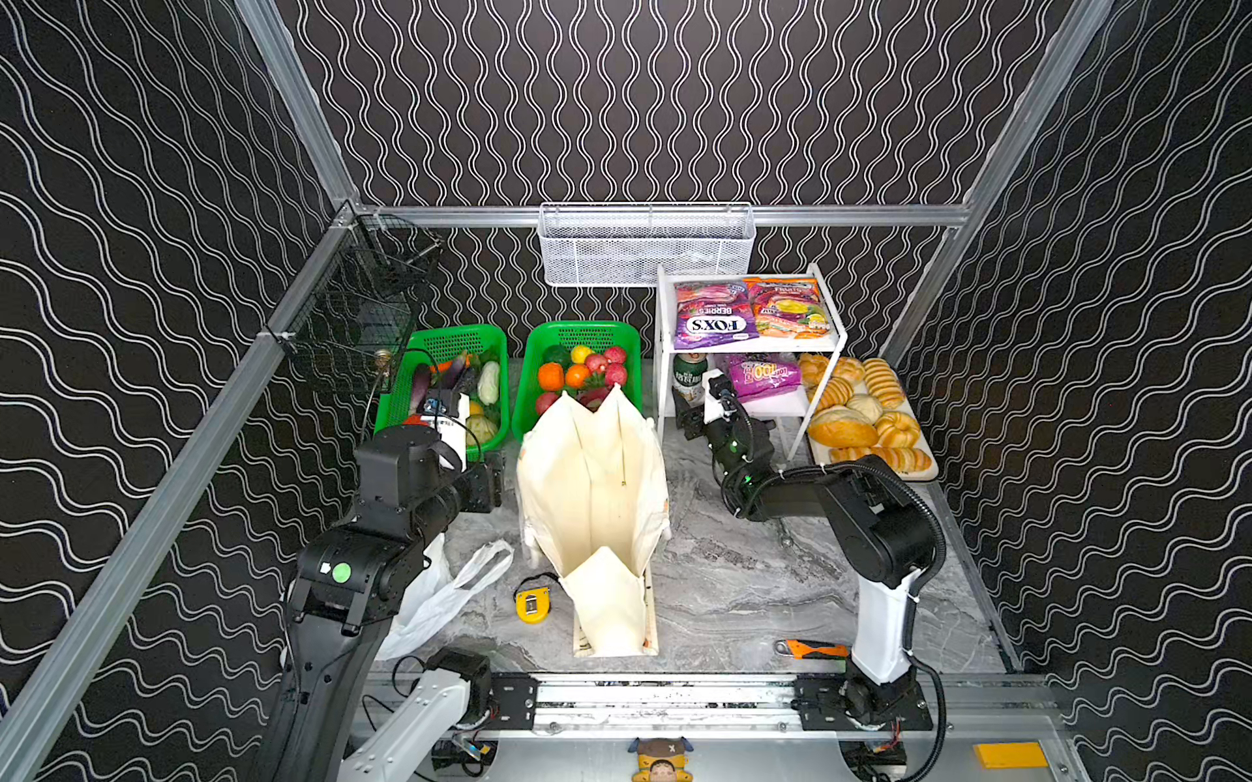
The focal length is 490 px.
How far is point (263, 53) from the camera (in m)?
0.730
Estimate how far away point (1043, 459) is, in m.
0.773
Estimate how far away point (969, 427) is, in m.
0.965
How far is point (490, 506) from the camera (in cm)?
56.7
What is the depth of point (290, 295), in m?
0.773
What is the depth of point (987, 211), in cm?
92.1
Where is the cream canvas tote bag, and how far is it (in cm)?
(591, 490), 98.9 cm
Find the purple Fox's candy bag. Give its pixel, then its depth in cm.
(704, 313), 79.5 cm
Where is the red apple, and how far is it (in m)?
(615, 373), 1.140 m
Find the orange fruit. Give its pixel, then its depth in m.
(551, 376), 1.128 m
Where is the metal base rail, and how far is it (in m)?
(505, 703), 0.755 m
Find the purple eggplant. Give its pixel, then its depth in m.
(423, 376), 1.163 m
